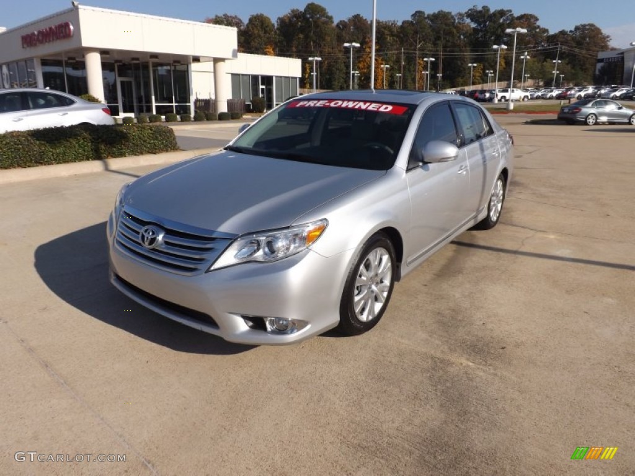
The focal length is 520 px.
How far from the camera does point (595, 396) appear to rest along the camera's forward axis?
3.05 meters

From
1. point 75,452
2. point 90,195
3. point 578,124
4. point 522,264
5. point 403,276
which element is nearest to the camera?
point 75,452

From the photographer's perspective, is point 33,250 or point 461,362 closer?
point 461,362

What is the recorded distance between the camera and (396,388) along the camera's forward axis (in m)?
3.10

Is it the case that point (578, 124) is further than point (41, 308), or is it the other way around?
point (578, 124)

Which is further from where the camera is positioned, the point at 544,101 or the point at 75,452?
the point at 544,101

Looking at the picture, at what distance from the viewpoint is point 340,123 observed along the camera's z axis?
4508 millimetres

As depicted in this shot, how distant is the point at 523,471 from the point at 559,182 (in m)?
8.39

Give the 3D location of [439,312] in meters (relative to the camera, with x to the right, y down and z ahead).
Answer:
(0.98, 0.59, 4.15)

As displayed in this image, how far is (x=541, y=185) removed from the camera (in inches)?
371

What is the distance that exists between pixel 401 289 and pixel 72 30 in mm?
24054

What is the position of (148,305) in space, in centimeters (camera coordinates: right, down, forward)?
(-109, 44, 336)

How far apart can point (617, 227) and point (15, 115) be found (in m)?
11.0

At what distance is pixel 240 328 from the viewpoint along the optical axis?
307 cm

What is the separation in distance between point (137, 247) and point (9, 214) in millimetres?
4366

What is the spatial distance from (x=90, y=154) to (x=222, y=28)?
20.4m

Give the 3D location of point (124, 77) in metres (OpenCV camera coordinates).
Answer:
(-11.09, -9.27, 29.88)

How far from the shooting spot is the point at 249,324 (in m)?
3.10

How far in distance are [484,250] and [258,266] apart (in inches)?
137

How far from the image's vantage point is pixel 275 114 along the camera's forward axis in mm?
5098

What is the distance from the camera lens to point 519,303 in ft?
14.2

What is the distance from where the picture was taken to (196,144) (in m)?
14.9

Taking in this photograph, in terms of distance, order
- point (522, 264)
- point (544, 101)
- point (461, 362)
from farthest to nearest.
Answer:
1. point (544, 101)
2. point (522, 264)
3. point (461, 362)
